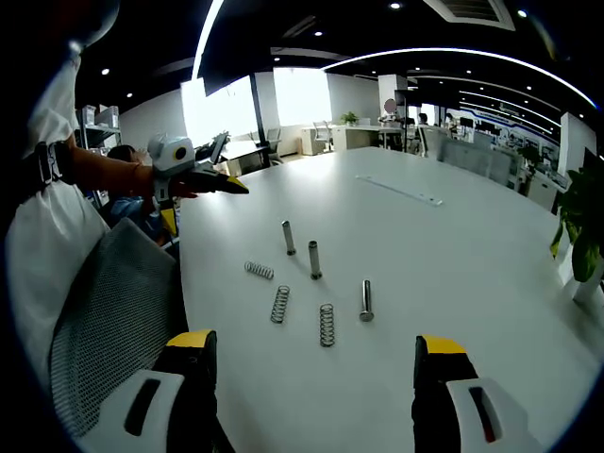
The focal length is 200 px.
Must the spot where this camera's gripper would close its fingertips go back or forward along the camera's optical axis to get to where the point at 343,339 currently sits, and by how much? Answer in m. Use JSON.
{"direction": "forward", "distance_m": 0.074}

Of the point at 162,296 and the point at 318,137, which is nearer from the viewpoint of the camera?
the point at 162,296

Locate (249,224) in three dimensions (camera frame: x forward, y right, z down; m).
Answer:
(0.438, -0.137, -0.040)

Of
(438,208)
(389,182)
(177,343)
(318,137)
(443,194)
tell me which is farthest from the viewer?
(318,137)

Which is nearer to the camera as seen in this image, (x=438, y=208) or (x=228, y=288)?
(x=228, y=288)

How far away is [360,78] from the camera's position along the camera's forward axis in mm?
4379

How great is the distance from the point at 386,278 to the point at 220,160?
909 mm

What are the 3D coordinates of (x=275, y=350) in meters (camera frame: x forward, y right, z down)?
(0.194, -0.038, 0.119)

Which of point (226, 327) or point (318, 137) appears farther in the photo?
point (318, 137)

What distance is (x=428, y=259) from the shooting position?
0.29 m

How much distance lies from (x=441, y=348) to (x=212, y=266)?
0.34 m

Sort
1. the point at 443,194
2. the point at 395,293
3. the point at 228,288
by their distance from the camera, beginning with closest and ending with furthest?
the point at 395,293, the point at 228,288, the point at 443,194

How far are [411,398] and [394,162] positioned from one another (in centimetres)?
89.5

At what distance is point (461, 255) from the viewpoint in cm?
28.1

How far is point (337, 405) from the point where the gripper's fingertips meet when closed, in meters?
0.09

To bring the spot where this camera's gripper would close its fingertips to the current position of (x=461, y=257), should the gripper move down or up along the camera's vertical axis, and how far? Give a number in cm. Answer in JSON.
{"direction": "up", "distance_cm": 3.5}

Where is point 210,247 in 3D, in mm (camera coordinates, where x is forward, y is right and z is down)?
(375, -203, 12)

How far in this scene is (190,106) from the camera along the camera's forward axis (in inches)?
112.17

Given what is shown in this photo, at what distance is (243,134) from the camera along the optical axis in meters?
3.76

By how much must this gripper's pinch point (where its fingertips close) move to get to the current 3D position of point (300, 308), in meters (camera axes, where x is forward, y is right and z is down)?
(0.116, -0.016, 0.021)

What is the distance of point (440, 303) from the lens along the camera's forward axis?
8.45 inches

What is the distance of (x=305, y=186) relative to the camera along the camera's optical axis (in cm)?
60.5

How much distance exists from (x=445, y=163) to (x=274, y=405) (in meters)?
1.18

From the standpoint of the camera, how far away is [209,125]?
3.29 meters

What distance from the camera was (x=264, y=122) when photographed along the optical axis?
13.017 feet

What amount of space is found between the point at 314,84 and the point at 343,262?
547.7 centimetres

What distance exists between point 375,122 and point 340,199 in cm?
625.3
